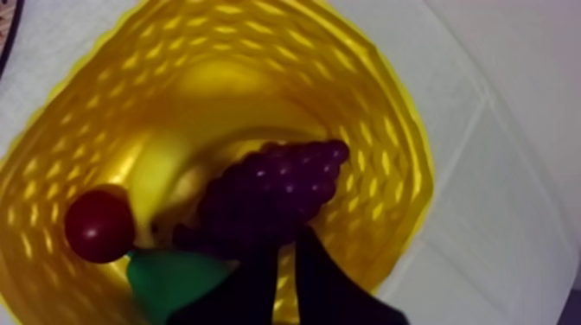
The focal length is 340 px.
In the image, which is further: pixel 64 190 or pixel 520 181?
pixel 520 181

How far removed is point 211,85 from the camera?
0.219 meters

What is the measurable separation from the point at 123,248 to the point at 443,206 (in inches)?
10.96

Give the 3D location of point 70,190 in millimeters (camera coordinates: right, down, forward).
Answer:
(-149, 17, 181)

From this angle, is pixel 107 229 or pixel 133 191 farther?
pixel 133 191

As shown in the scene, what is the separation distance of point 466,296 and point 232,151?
0.976 ft

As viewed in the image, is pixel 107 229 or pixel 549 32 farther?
pixel 549 32

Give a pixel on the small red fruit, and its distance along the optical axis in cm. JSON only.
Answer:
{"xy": [97, 226], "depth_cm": 17.1}

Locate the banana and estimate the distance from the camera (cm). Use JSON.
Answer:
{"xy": [164, 176], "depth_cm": 20.5}

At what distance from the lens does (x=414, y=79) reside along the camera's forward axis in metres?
0.295

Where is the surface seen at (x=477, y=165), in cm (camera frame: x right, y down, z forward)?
(19.0, 0.2, 32.5)

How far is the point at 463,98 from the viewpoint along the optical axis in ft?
1.045

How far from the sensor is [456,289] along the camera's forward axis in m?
0.316

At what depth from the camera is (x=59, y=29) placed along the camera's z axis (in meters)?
0.189

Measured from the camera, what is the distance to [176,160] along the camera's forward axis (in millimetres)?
209

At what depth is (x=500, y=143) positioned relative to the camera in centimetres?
33.9

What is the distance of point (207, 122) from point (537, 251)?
1.486 feet

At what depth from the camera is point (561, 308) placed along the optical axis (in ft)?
1.391

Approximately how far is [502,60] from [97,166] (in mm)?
386

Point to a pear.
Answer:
(168, 277)
